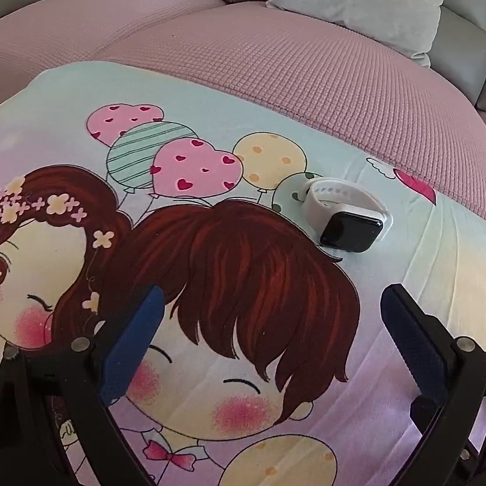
Q: I'd like to know the width of the white smartwatch. Roughly is fine.
A: Approx. 58 millimeters.
Q: Measure how far the cartoon-print blanket at (109,179) and the white smartwatch at (343,213) are from each other. Roughly is fine.
A: Approx. 150 millimeters.
